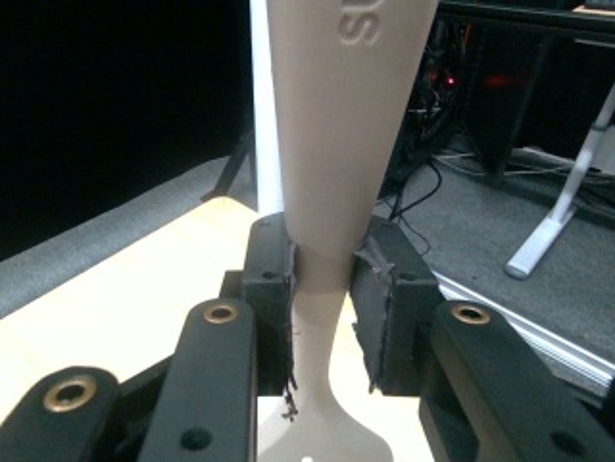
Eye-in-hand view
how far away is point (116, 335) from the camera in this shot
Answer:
45.2 cm
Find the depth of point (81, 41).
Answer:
113.6 cm
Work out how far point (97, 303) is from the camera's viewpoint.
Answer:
48.9 cm
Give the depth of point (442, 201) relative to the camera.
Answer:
170.5 cm
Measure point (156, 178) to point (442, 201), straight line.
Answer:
112.0 cm
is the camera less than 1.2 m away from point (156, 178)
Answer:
no
